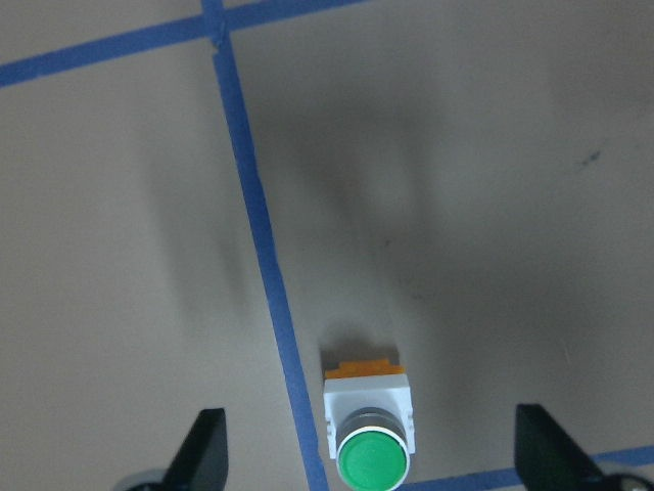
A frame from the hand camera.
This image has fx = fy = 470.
Question: please estimate depth for point [159, 28]
(in cm) No need to be exact. Return JSON.
Answer: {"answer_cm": 21}

Question: Report the depth value at point [624, 449]. (in cm) No need to be exact. Return JSON.
Answer: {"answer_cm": 23}

Question: Estimate the real-world distance between point [159, 28] and point [554, 35]. (in cm) No need to be exact. Return JSON.
Answer: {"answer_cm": 17}

Question: please estimate depth for point [279, 185]
(in cm) No need to be exact. Return JSON.
Answer: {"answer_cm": 22}

Question: Length of the straight line joining point [279, 185] and point [118, 401]? (in cm) No need to be exact. Return JSON.
Answer: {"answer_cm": 14}

Question: Could you estimate how far point [83, 57] is from the camera? (in cm) No need to be exact. Return JSON.
Answer: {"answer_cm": 21}

Question: How far is point [83, 57] from point [624, 449]? (in cm) No need to be exact. Return JSON.
Answer: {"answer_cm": 32}

Question: distance from camera to point [118, 401]? (in cm) No need to be exact. Return JSON.
Answer: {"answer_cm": 24}

